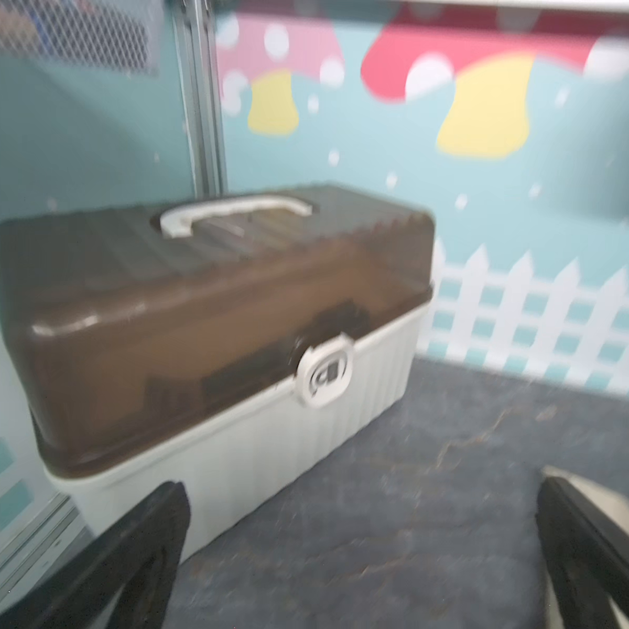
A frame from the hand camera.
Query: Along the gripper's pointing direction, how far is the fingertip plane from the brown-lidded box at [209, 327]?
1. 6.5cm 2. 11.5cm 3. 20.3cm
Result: 2
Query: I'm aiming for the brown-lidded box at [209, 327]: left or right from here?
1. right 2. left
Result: 2
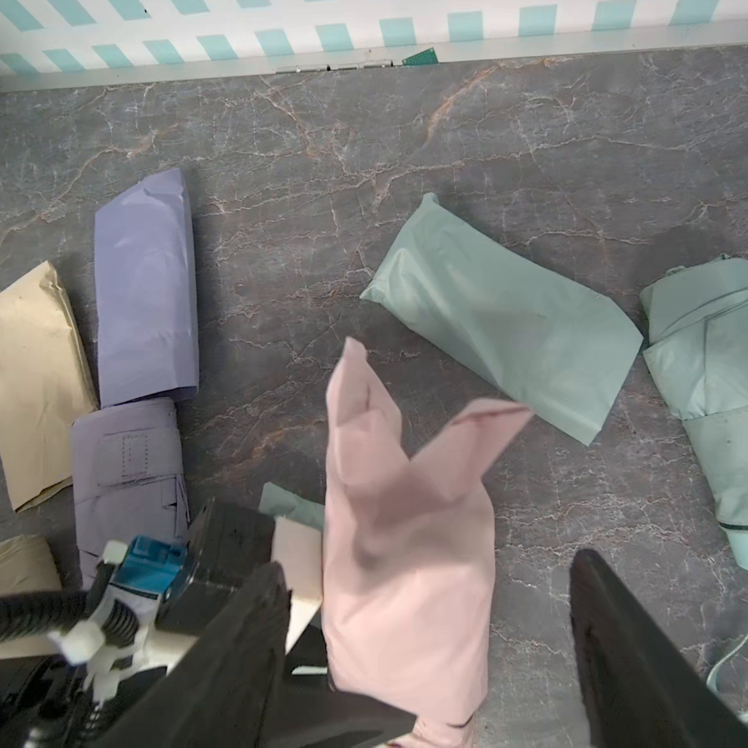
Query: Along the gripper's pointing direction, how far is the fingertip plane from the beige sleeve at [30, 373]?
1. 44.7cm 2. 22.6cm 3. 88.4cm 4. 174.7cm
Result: 2
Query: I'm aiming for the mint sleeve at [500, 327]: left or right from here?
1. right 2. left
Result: 1
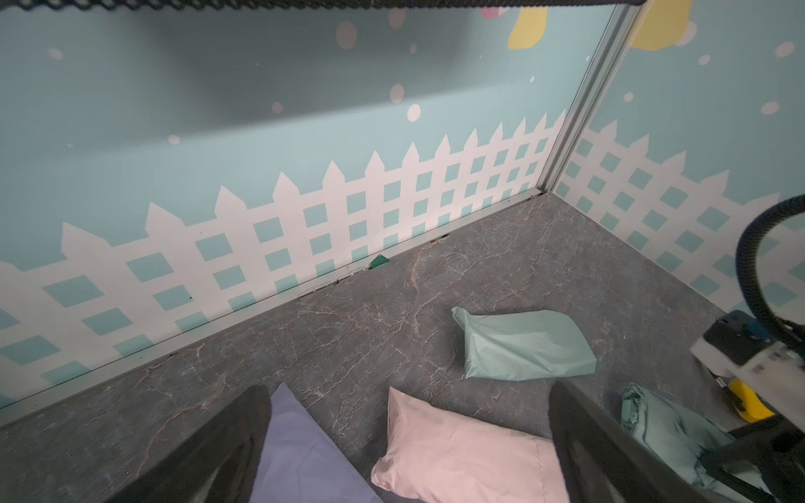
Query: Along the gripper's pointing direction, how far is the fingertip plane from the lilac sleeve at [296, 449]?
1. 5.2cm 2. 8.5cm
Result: 2
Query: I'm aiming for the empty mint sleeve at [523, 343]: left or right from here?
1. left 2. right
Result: 2
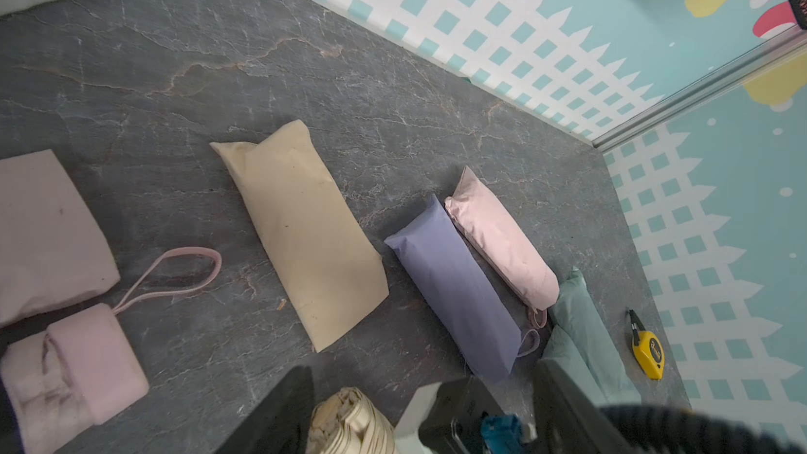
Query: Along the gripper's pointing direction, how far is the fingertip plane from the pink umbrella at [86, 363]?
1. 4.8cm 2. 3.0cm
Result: 1
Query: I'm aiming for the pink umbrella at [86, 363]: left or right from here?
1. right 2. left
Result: 2
